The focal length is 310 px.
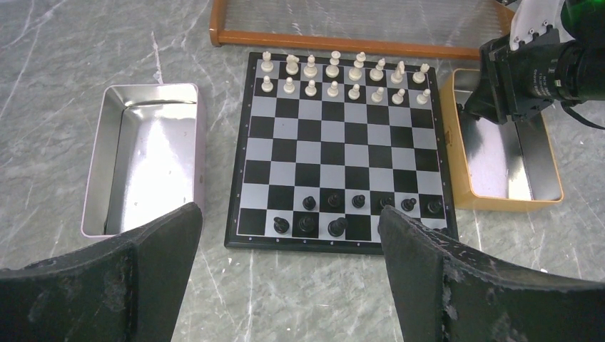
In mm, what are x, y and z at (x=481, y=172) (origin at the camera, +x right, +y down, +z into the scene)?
(249, 0, 422)

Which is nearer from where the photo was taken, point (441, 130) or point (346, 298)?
point (346, 298)

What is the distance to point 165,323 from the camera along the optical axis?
11.1 centimetres

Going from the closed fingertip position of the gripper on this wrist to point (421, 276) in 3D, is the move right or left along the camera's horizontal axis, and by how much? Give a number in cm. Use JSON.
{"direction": "right", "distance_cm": 4.4}

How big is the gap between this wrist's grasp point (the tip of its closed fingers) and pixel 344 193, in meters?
0.243

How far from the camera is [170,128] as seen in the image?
41.9cm

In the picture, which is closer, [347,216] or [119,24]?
[347,216]

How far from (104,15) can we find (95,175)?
11.66 inches

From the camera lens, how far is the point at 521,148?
437 millimetres

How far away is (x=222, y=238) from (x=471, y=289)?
33.6 cm

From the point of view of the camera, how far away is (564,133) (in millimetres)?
459

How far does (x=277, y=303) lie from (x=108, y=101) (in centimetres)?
32.4

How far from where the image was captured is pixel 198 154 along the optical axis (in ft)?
1.215

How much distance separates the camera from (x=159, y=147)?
409 millimetres

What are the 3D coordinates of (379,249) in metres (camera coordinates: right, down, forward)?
(0.091, 0.090, 0.363)

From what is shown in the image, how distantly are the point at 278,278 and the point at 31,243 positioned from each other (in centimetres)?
29.2

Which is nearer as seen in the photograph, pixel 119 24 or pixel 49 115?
pixel 49 115

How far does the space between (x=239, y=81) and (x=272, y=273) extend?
0.276m

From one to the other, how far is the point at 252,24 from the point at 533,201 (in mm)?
468

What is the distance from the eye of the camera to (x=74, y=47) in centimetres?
45.7

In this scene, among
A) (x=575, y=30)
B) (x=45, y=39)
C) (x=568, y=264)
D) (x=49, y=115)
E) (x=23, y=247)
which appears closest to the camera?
(x=575, y=30)

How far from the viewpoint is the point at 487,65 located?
352 mm

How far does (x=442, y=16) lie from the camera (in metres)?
0.527

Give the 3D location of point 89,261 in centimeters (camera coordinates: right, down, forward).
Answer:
(-5.4, 2.3, 7.8)

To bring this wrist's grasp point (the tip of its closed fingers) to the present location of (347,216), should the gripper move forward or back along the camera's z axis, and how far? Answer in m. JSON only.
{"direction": "forward", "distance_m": 0.225}

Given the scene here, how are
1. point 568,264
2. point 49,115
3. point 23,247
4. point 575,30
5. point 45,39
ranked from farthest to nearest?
point 45,39, point 49,115, point 568,264, point 23,247, point 575,30

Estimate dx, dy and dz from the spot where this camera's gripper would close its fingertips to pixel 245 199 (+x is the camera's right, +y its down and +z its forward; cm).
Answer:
(-6.2, 1.4, 22.6)
